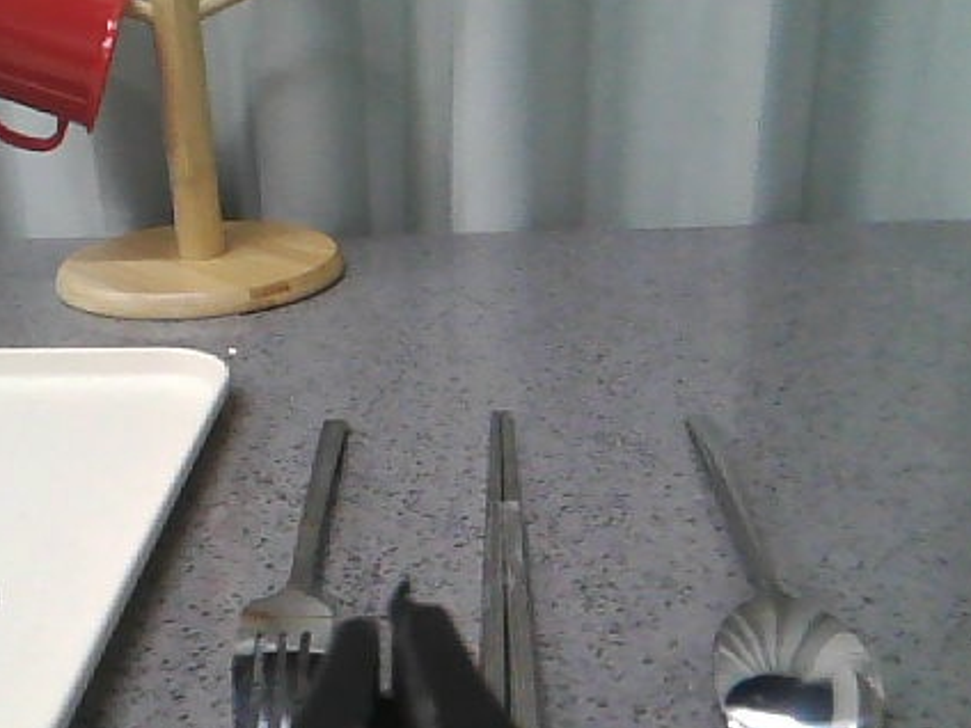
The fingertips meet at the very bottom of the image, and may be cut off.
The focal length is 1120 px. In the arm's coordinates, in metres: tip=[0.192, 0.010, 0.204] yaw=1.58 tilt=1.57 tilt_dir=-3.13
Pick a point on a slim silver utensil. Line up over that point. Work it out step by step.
Slim silver utensil: pixel (800, 687)
Where the gripper would land: below the picture
Gap right in the picture ≈ 0.085 m
Gap up in the picture ≈ 0.118 m
Picture right, in the arm's axes = (cos(yaw), sin(yaw)) = (cos(1.58), sin(1.58)) = (-0.009, 1.000)
Picture up, in the arm's axes = (-sin(yaw), cos(yaw)) = (-1.000, -0.009)
Move = gap right * picture right + gap up * picture up = 0.085 * (-0.009, 1.000) + 0.118 * (-1.000, -0.009) = (-0.119, 0.084) m
Goal = tip + move = (0.192, 0.010) + (-0.119, 0.084) = (0.073, 0.094) m
Length of the move = sqrt((-0.119)^2 + 0.084^2) = 0.146 m
Lined up before the move (within 0.02 m)? 0.146 >= 0.02, so no
